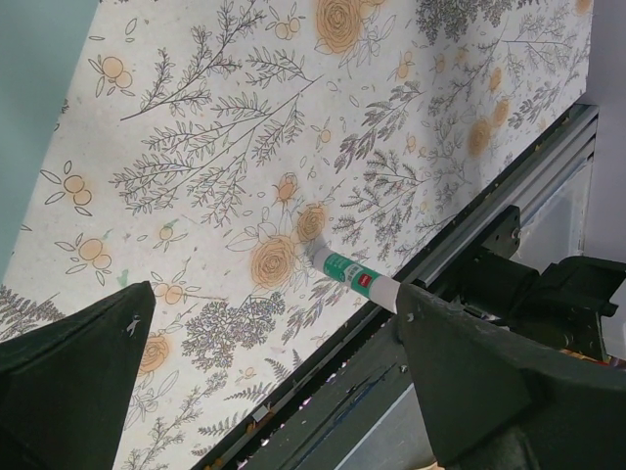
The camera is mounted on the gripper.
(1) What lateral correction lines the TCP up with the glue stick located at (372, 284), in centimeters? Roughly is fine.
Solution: right 7 cm
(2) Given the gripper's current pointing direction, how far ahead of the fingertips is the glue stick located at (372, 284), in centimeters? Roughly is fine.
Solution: 8 cm
